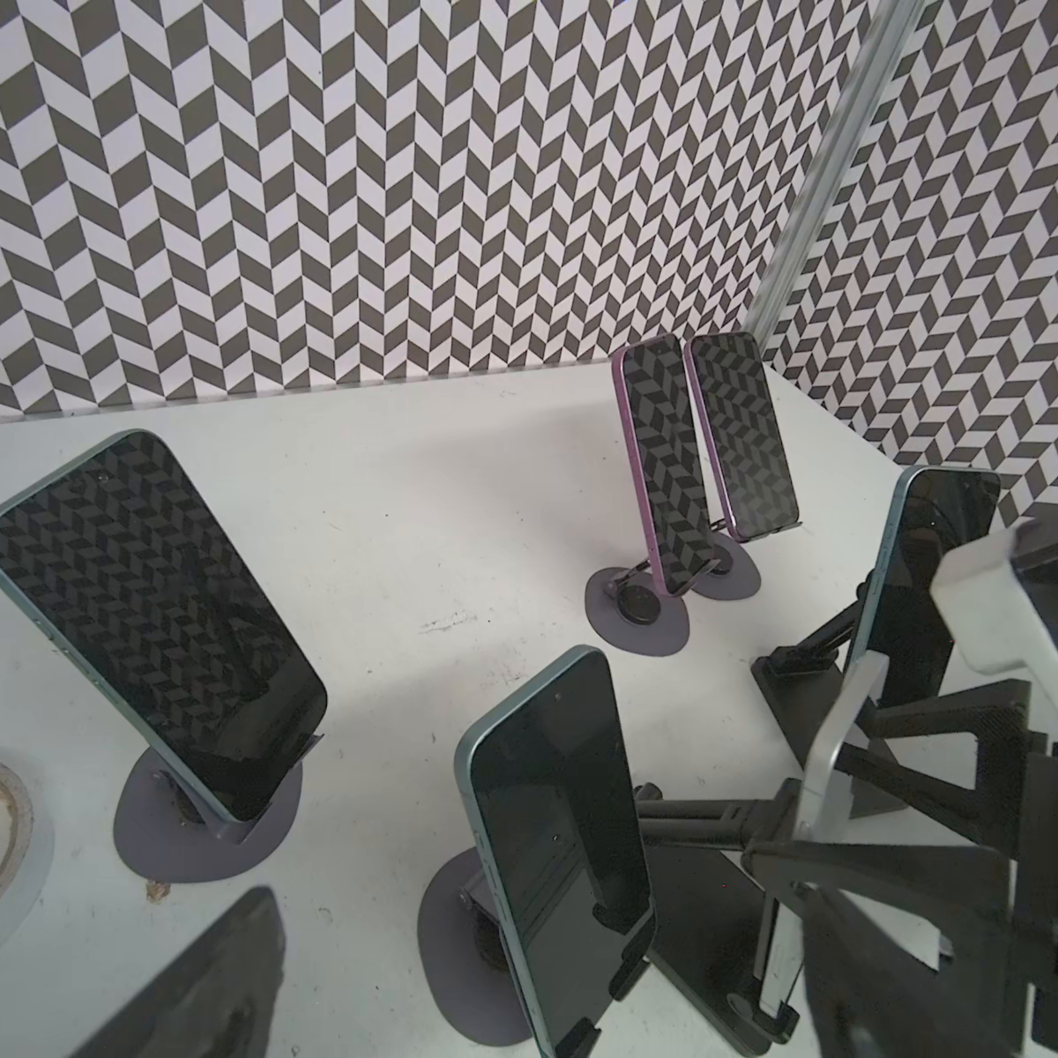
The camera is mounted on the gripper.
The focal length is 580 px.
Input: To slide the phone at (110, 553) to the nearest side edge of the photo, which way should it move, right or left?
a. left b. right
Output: a
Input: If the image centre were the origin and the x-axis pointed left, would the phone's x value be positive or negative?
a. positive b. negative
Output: a
